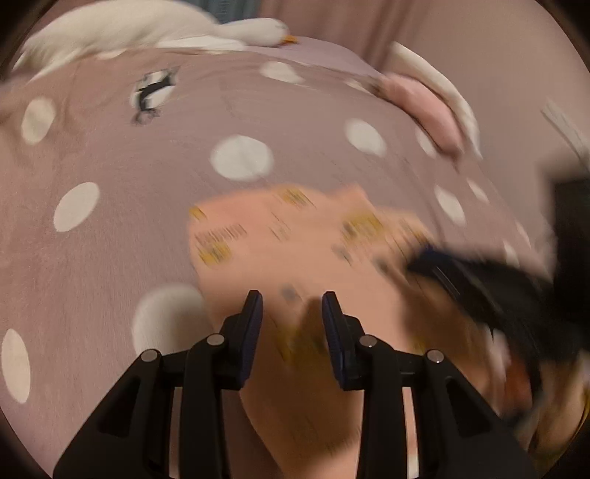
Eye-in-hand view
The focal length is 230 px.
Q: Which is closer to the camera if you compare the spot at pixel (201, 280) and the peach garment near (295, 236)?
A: the spot at pixel (201, 280)
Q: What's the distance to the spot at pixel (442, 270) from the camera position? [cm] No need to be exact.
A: 13 cm
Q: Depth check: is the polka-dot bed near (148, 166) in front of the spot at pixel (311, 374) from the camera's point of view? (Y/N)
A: N
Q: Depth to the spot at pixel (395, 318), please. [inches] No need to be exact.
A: 6 in
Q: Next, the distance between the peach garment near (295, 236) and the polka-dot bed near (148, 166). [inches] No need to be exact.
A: 7 in
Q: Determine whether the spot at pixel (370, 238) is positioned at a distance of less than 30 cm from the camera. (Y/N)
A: Y
